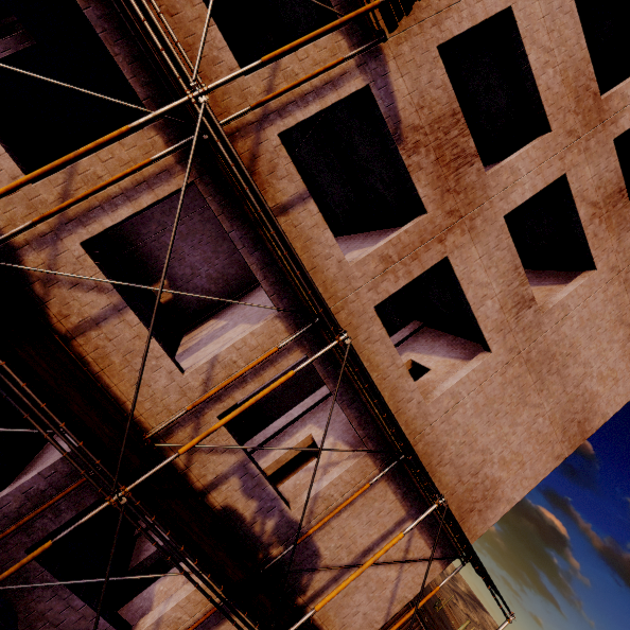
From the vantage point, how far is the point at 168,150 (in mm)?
5702

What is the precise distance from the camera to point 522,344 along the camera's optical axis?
8.91 meters

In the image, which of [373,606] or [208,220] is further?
[208,220]

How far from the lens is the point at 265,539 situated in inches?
304

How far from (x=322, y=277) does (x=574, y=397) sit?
8.46 m

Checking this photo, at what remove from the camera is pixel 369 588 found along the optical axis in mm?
8770

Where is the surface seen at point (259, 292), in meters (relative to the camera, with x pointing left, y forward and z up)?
(2.16, 13.21, 0.91)

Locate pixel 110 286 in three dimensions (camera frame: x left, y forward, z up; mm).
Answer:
(3600, 6045, 506)

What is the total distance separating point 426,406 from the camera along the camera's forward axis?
8371 mm

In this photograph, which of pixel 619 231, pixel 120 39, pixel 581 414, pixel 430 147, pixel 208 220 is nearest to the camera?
pixel 120 39

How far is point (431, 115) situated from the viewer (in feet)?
23.5

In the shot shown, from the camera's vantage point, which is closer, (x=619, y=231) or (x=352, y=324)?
(x=352, y=324)

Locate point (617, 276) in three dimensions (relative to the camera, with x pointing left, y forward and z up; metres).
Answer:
(-8.66, 9.51, 1.12)

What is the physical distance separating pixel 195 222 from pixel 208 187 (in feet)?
26.3

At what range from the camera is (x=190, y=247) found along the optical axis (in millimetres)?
13694

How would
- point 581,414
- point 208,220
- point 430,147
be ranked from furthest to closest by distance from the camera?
point 208,220
point 581,414
point 430,147

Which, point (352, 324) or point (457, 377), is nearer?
point (352, 324)

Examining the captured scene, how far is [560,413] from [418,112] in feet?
29.6

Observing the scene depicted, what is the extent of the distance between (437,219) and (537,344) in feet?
15.1

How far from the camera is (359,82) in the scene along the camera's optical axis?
21.8 feet

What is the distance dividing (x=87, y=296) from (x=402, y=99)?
721 centimetres

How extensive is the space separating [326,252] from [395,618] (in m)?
26.8

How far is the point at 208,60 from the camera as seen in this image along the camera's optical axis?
5.86m
